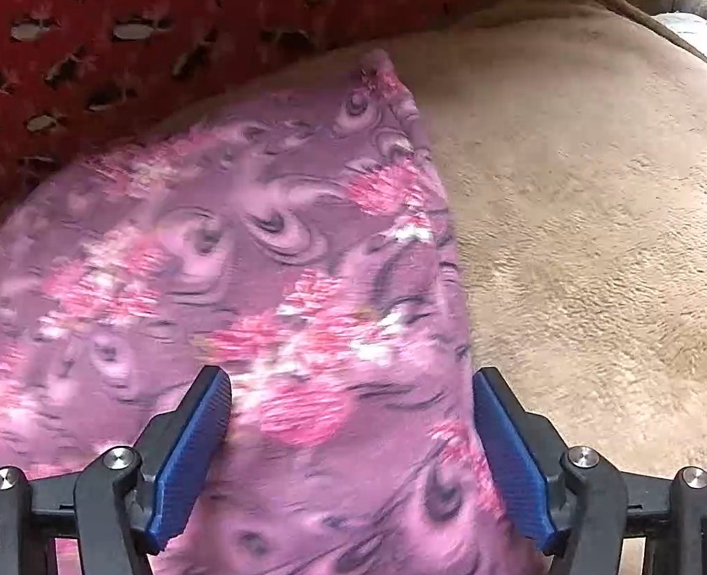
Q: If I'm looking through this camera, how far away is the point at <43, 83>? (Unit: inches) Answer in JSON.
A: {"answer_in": 10.3}
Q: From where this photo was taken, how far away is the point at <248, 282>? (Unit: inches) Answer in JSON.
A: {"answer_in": 5.2}
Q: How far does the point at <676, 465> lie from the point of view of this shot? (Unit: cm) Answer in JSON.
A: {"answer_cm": 8.9}
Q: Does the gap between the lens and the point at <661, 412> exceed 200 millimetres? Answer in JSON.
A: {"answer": false}
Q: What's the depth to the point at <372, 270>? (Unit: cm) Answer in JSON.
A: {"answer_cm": 12.4}
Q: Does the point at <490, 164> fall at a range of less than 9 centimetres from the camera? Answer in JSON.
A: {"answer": false}
